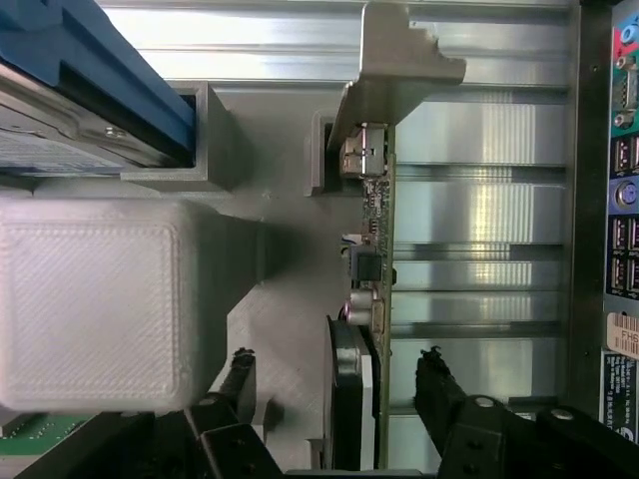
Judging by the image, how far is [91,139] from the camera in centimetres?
10.9

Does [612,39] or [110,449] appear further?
[612,39]

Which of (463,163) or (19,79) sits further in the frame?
(463,163)

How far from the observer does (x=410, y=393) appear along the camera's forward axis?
0.660ft

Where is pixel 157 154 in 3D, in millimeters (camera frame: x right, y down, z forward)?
(-54, -30, 130)

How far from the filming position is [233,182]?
188 millimetres

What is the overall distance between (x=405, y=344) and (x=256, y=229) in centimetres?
9.5

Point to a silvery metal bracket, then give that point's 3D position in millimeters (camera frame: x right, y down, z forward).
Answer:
(394, 70), at (13, -31, 69)

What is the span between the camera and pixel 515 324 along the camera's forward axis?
7.89 inches

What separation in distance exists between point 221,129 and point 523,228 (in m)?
0.155

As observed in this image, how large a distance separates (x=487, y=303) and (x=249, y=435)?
6.07 inches

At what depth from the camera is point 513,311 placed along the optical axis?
0.657ft

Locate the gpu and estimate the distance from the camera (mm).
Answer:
(384, 240), 114 mm

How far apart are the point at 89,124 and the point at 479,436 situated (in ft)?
0.383

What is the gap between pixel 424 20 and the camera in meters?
0.194

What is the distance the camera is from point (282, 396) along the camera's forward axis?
0.194 meters

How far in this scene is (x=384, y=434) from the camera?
12.0 cm

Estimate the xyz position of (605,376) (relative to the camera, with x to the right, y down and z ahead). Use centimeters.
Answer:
(13.7, 6.3, 18.5)
